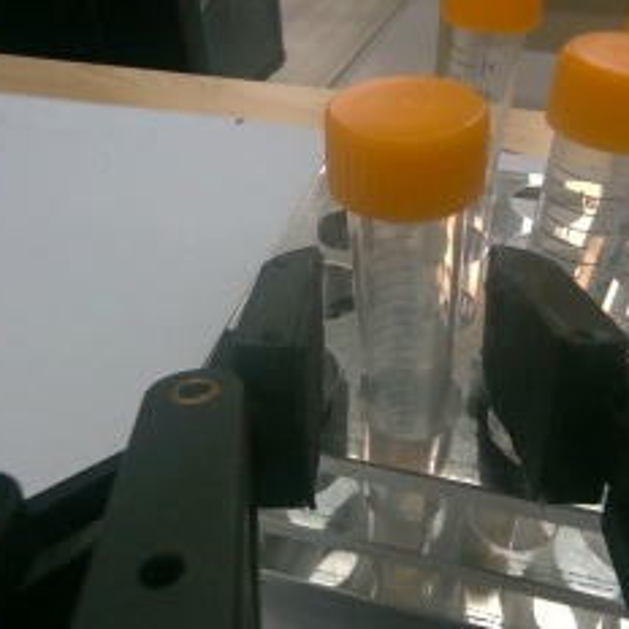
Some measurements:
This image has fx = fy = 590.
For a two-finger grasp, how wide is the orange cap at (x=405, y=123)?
Approx. 1.9 cm.
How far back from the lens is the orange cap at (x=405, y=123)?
Approx. 6.9 cm.
